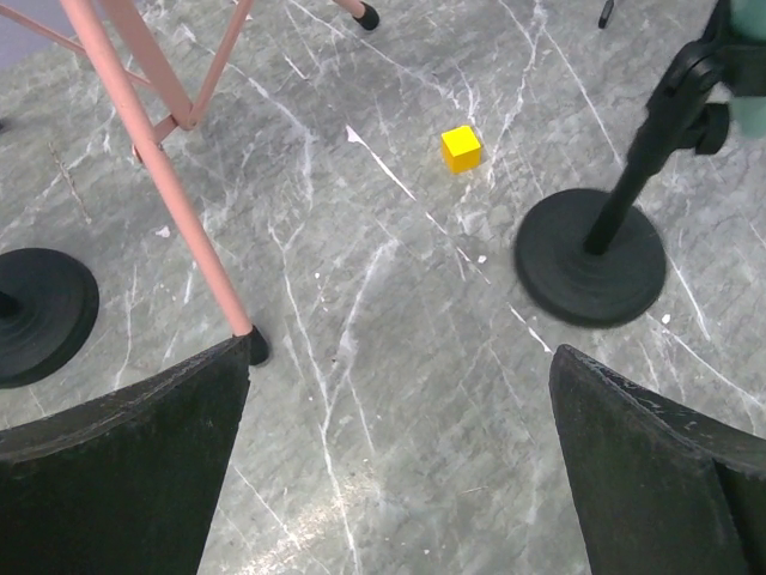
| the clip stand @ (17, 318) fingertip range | 37 cm |
